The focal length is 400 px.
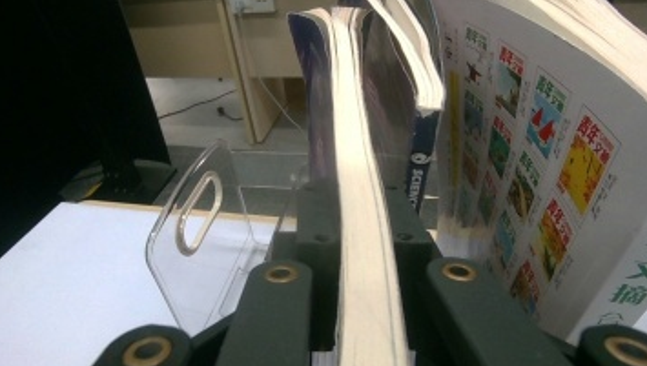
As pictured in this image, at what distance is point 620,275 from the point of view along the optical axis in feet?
0.388

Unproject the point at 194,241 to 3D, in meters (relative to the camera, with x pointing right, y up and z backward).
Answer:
(-0.105, -0.047, -0.317)

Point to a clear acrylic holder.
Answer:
(199, 228)

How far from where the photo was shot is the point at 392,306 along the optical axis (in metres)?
0.066

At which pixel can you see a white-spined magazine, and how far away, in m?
[562,162], 0.150 m

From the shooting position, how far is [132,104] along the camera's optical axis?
144.2 cm

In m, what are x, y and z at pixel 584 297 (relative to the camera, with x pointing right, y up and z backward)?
(0.086, -0.038, -0.133)

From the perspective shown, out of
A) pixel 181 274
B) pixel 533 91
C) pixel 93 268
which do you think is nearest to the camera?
pixel 533 91

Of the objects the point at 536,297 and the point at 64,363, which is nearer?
the point at 536,297

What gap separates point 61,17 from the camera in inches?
47.64

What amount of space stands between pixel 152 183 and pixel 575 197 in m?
1.679

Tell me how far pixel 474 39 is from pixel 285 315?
0.632ft

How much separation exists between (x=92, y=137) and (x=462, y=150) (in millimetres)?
1564

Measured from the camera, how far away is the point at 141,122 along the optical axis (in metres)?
1.494

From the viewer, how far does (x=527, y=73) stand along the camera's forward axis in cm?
16.9

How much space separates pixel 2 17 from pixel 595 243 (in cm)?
161.3

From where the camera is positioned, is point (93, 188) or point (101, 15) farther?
point (93, 188)

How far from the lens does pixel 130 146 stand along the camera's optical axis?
1.544 m

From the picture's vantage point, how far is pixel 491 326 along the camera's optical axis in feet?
0.189
